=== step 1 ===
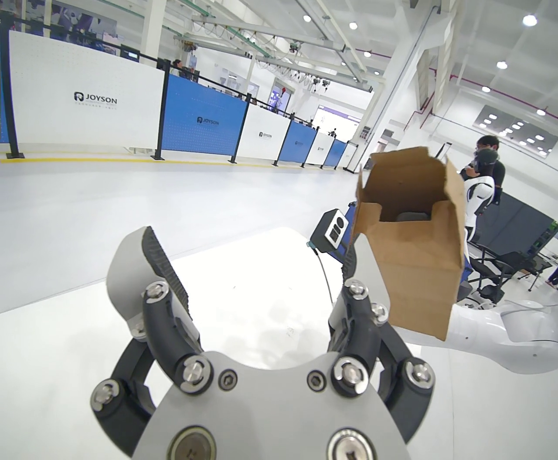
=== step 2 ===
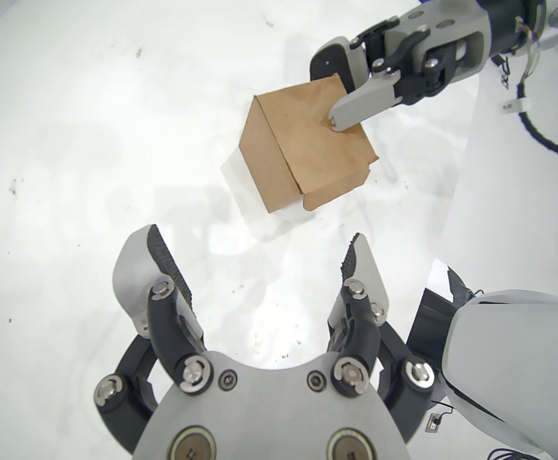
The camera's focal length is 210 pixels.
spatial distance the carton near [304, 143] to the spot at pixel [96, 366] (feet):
0.8
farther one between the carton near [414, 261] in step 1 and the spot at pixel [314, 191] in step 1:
spot at pixel [314, 191] in step 1
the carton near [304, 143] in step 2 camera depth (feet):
0.5
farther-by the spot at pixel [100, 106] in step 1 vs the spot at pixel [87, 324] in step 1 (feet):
5.8
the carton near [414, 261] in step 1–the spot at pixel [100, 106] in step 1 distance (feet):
10.1
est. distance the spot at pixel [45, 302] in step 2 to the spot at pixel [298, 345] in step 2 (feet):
0.8
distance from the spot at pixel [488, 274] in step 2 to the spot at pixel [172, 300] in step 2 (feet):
7.4
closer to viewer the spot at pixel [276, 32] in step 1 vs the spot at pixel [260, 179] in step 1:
spot at pixel [260, 179] in step 1
